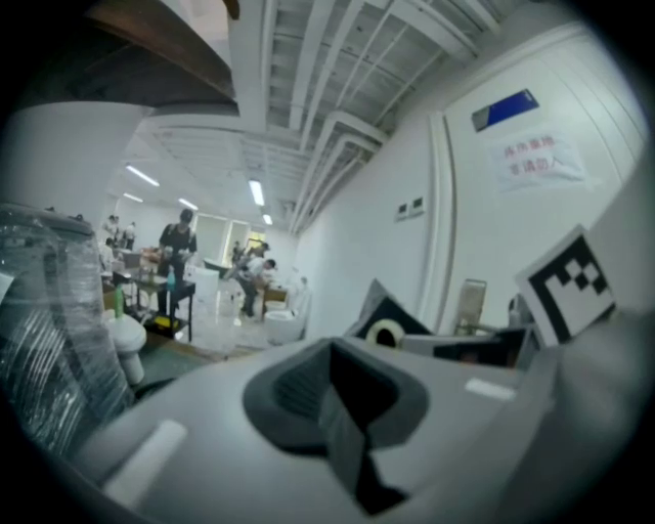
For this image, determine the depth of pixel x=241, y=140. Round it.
1.7 m.
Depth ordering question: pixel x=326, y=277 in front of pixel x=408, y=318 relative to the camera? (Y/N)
N.
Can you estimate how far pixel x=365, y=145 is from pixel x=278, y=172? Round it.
1.9 m.
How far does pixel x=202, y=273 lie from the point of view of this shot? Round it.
3.3 m.
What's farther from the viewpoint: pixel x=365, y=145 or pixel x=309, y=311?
Pixel x=309, y=311.
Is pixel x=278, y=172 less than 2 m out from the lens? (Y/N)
N.
